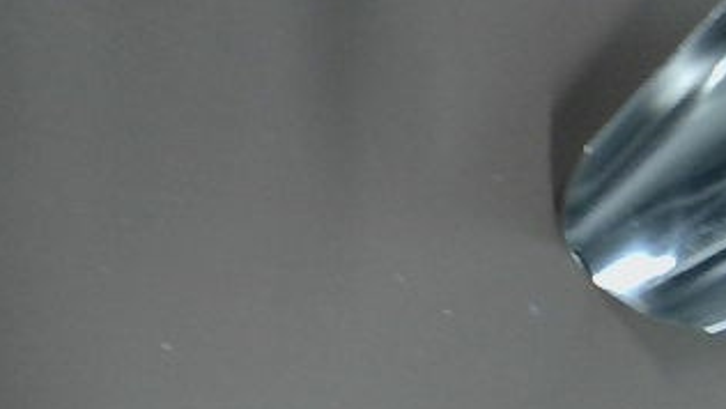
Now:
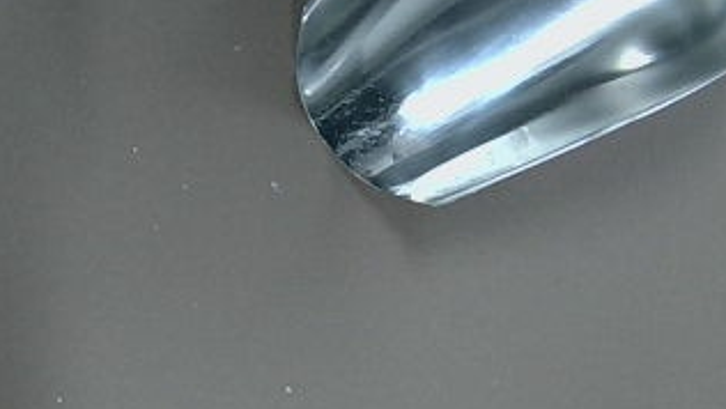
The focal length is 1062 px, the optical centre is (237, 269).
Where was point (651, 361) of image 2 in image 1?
out of view
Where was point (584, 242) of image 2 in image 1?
out of view
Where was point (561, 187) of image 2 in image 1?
out of view
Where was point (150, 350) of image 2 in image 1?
out of view
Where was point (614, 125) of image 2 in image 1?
out of view
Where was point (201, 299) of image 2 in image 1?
out of view
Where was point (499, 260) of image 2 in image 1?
out of view
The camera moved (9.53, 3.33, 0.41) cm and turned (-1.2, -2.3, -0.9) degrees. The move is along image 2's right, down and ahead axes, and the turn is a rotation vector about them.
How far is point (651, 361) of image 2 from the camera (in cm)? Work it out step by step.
Match in image 1: out of view, so can't triangulate
Estimated depth: about 33.9 cm
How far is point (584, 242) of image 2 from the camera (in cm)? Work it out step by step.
Match in image 1: out of view, so can't triangulate
Estimated depth: about 33.5 cm
